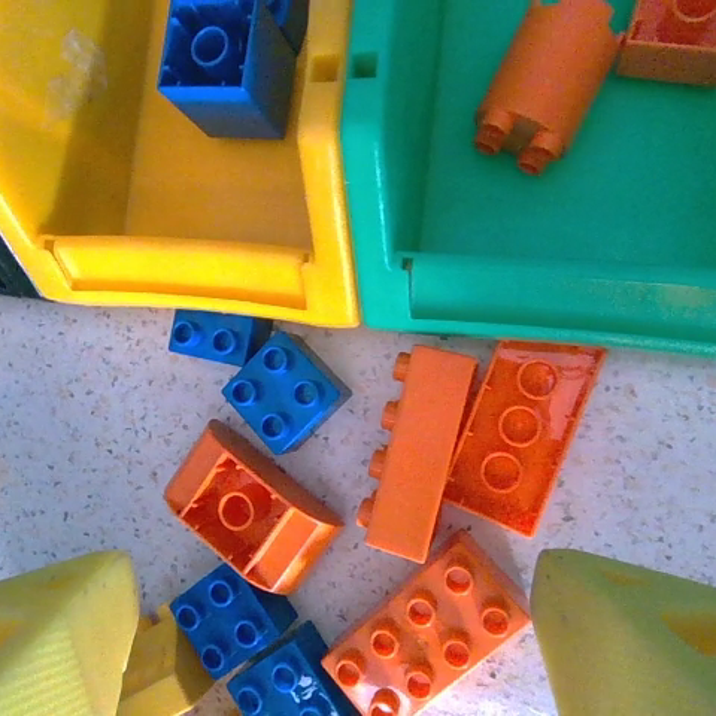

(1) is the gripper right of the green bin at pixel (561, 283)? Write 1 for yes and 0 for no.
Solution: 0
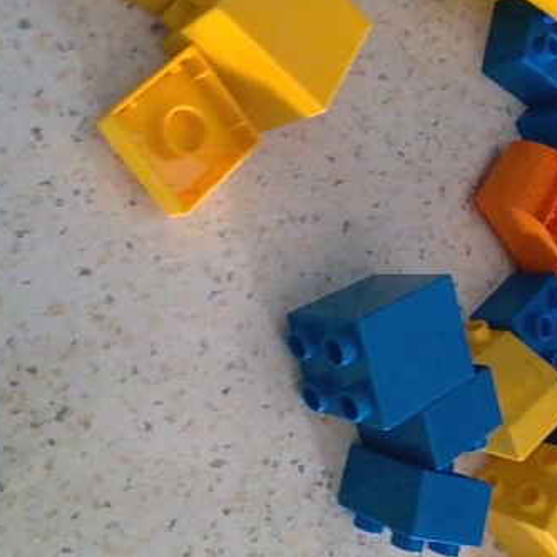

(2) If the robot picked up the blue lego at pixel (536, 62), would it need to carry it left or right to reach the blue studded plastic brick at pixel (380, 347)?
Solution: Left
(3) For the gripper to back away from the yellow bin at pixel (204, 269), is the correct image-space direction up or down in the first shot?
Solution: Down
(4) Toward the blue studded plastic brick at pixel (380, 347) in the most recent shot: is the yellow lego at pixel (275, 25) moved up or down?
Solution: Down
